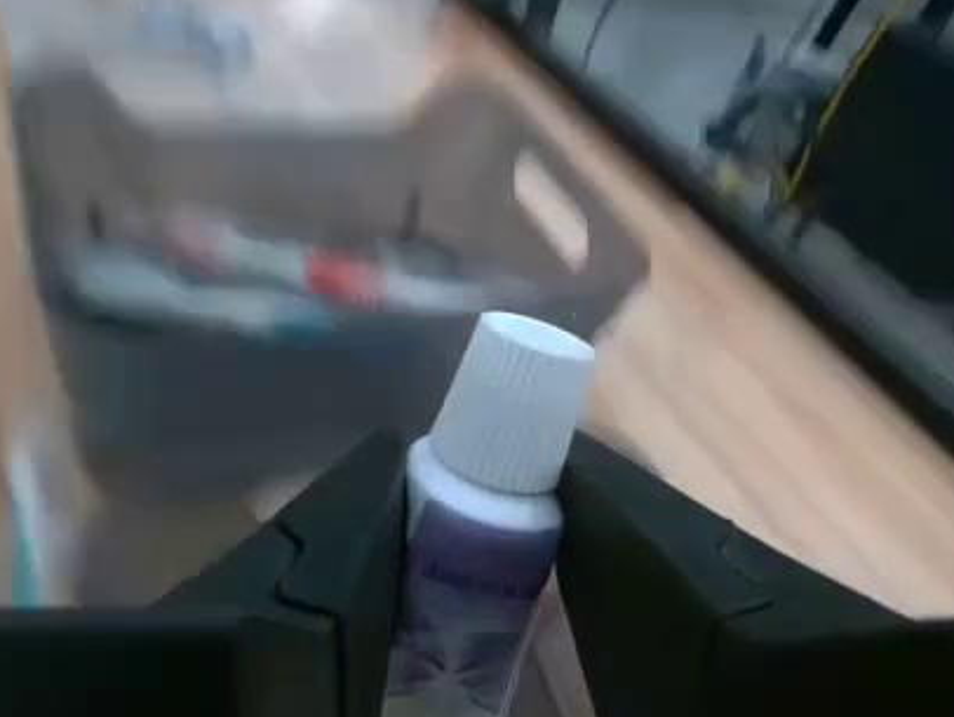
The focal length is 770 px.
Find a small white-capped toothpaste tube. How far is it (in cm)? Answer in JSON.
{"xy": [489, 454], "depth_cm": 8.9}
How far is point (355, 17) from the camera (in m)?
0.542
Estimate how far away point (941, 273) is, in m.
2.044
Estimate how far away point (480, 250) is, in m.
0.362
